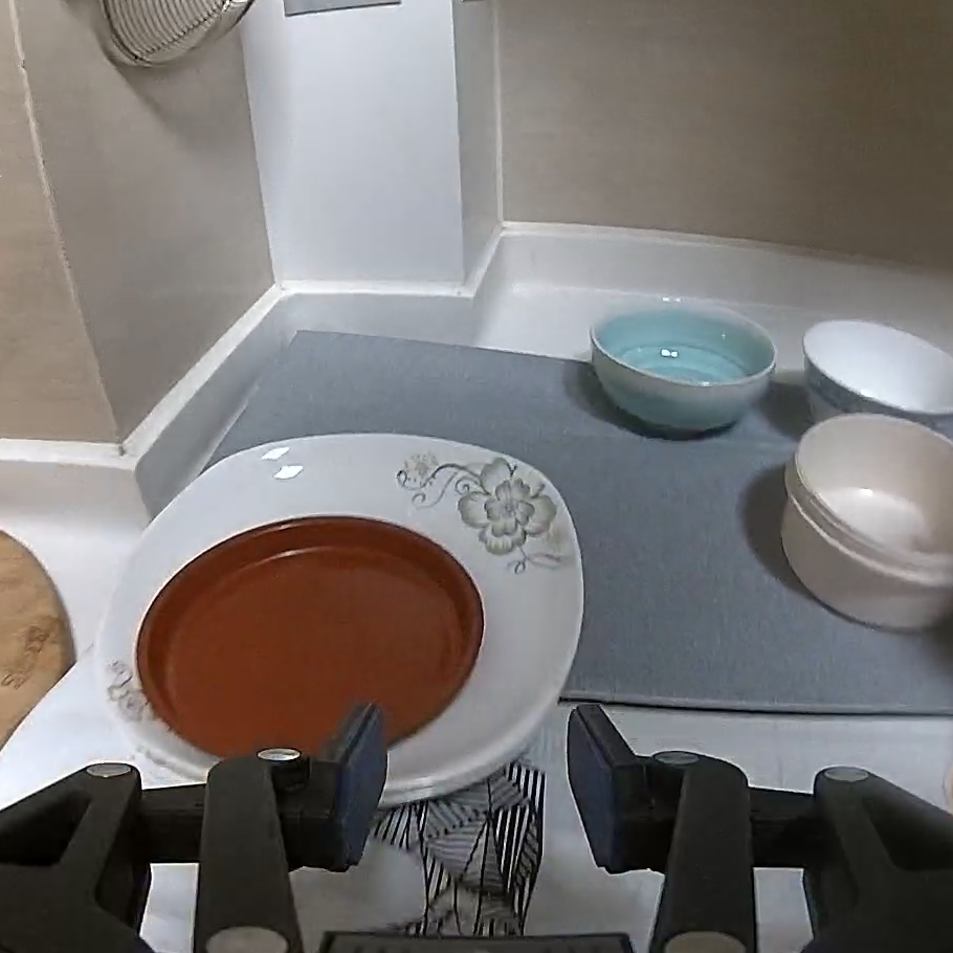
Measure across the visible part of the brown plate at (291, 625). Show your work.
True size ≈ 15.2 cm
Opposite edges: (138, 641), (482, 628)
Apparent size = sqrt((482 - 138)^2 + (641 - 628)^2) = 344 px
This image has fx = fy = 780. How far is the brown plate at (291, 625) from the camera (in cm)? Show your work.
Depth = focal length * true size / apparent size = 780 * 15.2 / 344 = 34.5 cm
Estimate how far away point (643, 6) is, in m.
0.51
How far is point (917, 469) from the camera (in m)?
0.41
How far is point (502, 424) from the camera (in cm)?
48.9
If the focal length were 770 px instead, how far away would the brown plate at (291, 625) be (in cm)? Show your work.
Depth = focal length * true size / apparent size = 770 * 15.2 / 344 = 34.0 cm
